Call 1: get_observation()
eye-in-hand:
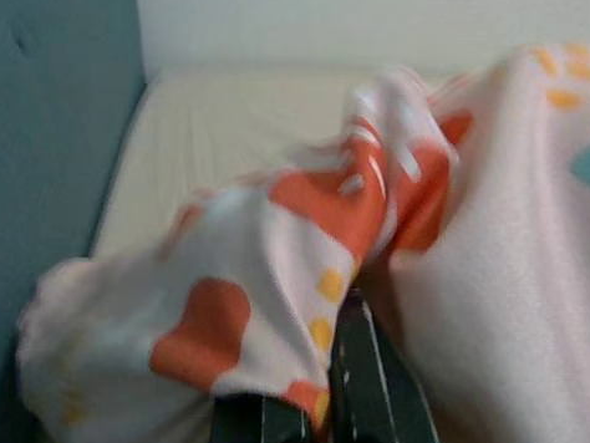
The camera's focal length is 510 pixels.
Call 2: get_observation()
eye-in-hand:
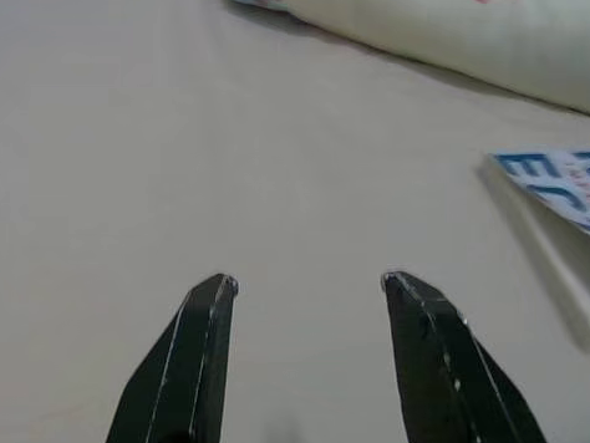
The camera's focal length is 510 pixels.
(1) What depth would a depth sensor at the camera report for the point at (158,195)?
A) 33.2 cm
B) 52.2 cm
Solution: A)
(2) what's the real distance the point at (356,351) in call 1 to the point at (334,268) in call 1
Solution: 1.3 cm
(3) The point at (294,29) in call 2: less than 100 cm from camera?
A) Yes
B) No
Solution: A)
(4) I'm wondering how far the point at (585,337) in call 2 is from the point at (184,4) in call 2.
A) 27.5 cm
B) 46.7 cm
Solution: B)
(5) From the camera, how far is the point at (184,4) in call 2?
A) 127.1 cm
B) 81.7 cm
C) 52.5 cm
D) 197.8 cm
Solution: C)
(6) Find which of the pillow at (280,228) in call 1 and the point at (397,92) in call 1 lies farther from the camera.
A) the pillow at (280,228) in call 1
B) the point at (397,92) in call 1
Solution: B)
